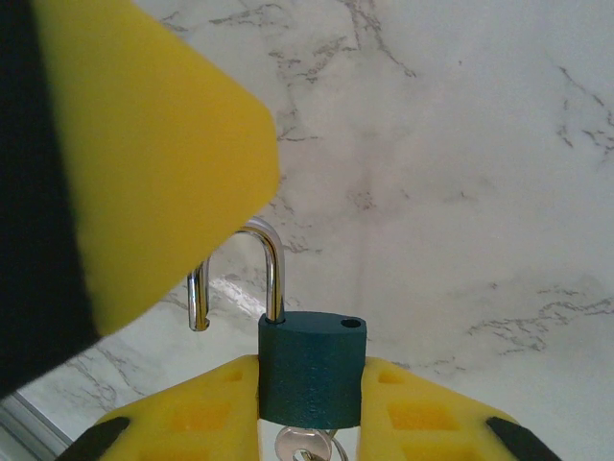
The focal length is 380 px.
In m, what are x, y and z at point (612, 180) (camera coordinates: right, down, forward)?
(0.089, -0.016, 0.108)

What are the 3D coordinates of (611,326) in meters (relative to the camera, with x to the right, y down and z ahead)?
(0.090, 0.027, 0.111)

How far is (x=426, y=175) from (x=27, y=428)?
0.22m

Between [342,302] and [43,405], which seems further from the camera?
[43,405]

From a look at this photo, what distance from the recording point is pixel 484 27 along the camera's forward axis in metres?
0.12

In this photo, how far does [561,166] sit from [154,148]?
119 millimetres

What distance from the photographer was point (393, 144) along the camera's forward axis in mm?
126

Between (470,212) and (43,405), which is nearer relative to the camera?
(470,212)

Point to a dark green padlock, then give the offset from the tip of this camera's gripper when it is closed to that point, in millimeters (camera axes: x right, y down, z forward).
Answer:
[308,361], offset (0, -9, -12)

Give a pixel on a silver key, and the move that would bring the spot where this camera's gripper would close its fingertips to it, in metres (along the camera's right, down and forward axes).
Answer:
(305, 447), offset (-0.001, 0.016, -0.002)

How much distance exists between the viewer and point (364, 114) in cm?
12.8

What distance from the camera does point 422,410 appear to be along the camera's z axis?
0.07 m

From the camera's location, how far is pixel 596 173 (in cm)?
10.9

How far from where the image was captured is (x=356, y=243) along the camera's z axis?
0.432ft

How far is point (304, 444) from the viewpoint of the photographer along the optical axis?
0.09 m

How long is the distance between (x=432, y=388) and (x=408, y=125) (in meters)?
0.08

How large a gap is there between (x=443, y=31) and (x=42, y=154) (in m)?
0.12

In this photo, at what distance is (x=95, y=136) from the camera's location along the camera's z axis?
0.105 ft

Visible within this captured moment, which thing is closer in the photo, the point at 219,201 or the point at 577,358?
the point at 219,201
